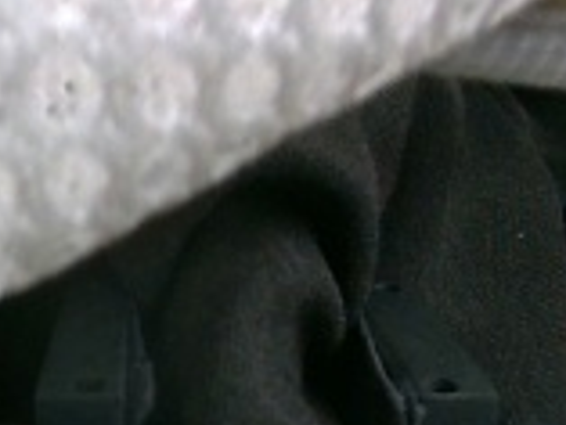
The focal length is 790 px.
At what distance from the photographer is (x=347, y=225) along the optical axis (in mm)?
101

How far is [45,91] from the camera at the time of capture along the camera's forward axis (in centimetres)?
6.2

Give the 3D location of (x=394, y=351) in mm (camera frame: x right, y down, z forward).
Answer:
(12, 15, 85)

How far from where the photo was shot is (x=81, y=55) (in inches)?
2.46

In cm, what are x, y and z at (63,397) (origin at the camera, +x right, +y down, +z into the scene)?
(-2.1, 1.8, 7.1)

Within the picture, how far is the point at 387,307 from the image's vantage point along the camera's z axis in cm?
9.6

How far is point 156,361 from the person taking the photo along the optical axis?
3.46 inches

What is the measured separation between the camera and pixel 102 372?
0.076 meters

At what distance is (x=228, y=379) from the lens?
3.20 inches

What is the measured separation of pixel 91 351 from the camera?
0.263ft

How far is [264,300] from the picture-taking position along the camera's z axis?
0.289 feet
